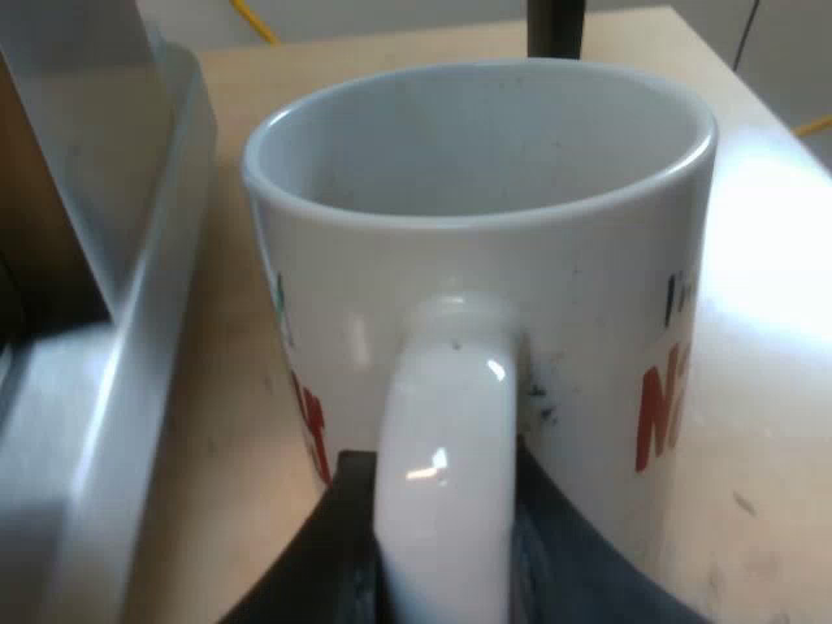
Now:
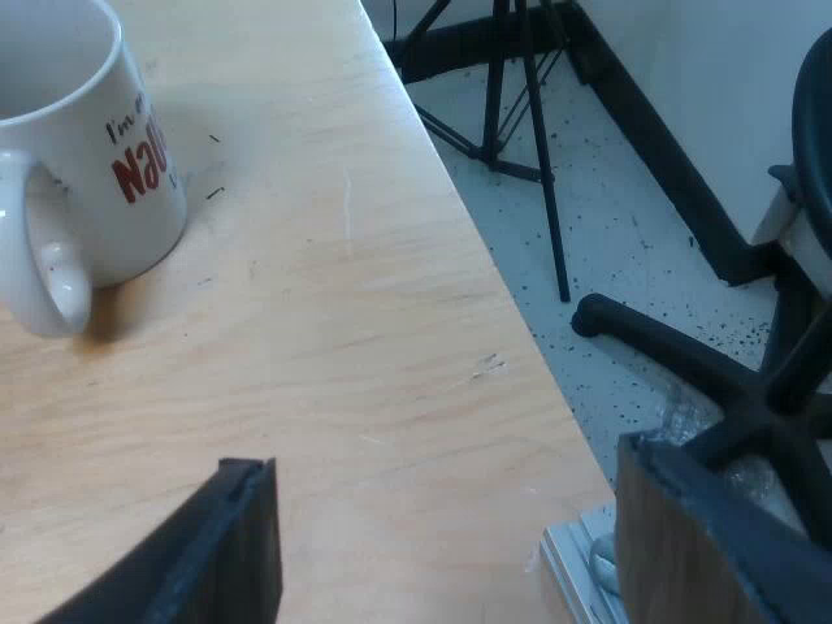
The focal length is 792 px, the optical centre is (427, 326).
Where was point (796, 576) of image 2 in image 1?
on the gripper
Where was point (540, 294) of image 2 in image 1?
out of view
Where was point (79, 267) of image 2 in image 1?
out of view
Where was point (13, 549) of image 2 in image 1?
out of view
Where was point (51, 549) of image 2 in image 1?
out of view
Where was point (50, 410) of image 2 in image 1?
out of view
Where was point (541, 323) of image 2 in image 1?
out of view
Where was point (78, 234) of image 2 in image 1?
out of view
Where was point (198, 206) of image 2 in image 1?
out of view
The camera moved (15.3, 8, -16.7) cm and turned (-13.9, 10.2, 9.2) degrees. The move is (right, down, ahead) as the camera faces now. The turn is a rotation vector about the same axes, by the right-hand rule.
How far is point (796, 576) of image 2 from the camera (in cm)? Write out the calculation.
In image 1: it moves with the camera, so can't triangulate
Depth by eye ≈ 8.0 cm
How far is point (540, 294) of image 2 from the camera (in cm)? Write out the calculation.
In image 1: out of view, so can't triangulate
Depth by eye ≈ 113.2 cm
